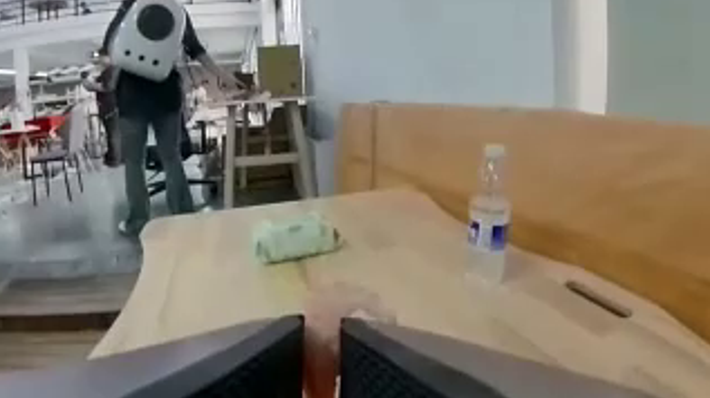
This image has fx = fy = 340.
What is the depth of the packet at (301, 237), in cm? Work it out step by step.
True size ≈ 16.8 cm
Edges: (254, 247), (337, 230)
Size in pixels = √((337 - 254)² + (247 - 230)²) = 85 px
Distance = focal length · true size / size in pixels = 340 · 16.8 / 85 = 67.2 cm
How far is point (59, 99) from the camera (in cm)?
575.4
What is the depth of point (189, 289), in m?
0.547
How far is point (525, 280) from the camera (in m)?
0.513
